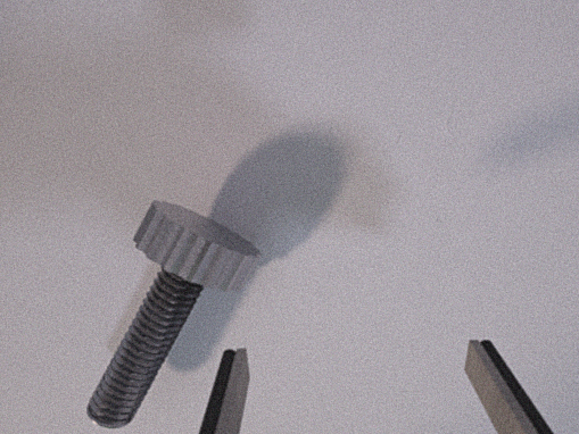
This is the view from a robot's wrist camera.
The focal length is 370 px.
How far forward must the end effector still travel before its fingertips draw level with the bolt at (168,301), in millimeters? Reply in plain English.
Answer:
The forward distance from the fingertips along the tool axis to the bolt at (168,301) is 54 mm.
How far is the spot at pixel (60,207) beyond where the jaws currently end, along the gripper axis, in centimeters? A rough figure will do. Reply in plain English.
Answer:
Along the tool axis, the spot at pixel (60,207) sits beyond the tool tip by 12 cm.
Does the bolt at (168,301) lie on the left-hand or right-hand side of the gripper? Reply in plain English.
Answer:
Horizontally, the bolt at (168,301) is offset from the gripper to the left.
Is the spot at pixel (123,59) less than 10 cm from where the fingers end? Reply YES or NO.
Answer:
NO
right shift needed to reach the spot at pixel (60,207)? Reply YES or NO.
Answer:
NO
